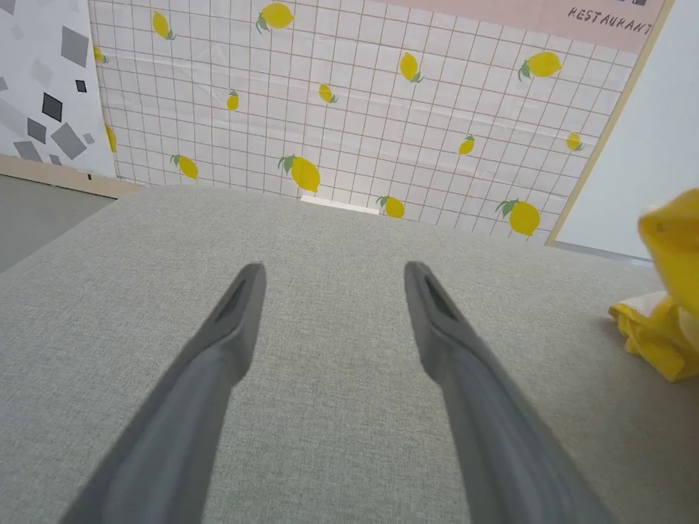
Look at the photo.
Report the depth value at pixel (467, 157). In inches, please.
About 34.4 in from the camera.
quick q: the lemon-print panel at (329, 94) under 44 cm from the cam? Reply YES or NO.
NO.
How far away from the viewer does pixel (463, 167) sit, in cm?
About 88.7 cm from the camera.
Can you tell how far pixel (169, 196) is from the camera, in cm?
Estimated at 41.1 cm.
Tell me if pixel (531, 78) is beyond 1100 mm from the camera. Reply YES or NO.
NO.
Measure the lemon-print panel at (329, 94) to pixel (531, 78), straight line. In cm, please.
It's about 44.0 cm.
